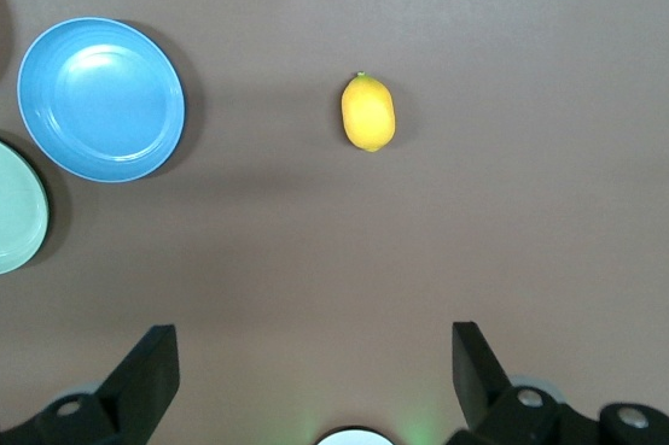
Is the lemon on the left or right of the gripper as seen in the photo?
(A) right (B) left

(A) right

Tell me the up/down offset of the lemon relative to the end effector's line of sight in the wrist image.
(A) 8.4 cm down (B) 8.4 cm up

(B) 8.4 cm up

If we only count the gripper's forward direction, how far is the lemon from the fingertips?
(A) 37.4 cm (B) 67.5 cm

(A) 37.4 cm

